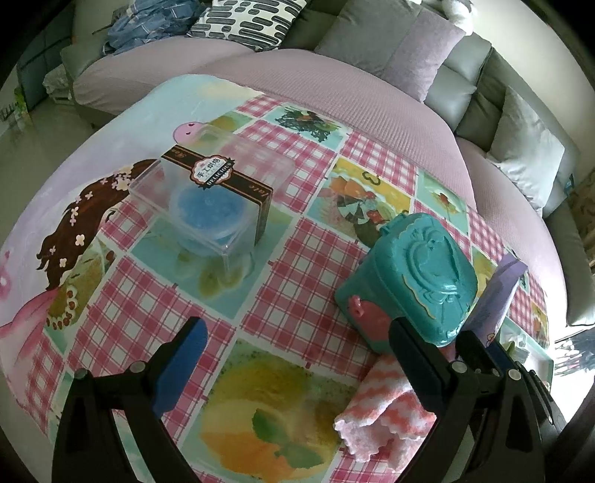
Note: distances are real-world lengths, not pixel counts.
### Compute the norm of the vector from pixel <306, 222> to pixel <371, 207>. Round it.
3in

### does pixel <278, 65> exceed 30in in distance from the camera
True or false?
false

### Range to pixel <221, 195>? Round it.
5in

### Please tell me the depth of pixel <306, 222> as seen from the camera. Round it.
9in

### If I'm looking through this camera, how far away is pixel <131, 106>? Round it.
10in

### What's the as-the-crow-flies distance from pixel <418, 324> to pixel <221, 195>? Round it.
6in

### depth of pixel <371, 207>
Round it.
10in

